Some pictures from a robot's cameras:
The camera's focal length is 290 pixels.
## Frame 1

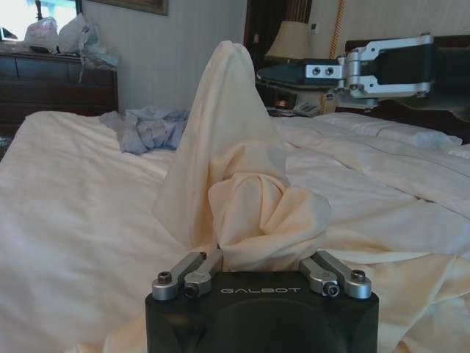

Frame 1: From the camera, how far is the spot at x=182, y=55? 10.9 feet
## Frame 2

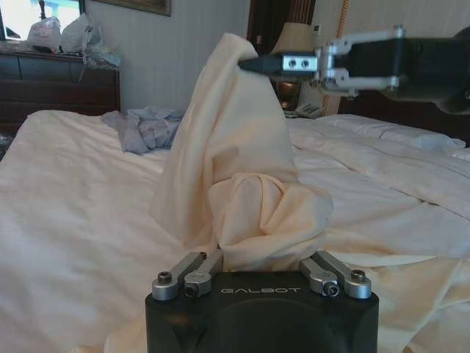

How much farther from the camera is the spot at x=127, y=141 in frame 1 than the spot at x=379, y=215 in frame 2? 0.7 feet
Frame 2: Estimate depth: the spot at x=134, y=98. 10.6 feet
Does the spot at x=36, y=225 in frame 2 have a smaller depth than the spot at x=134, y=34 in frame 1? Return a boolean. true
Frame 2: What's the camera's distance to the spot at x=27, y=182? 2.0 feet
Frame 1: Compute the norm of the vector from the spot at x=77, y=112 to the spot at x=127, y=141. 6.8 feet
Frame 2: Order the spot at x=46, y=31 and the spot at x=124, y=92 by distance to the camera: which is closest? the spot at x=46, y=31
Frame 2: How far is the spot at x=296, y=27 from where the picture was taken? 7.8 feet
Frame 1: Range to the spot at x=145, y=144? 3.1 feet
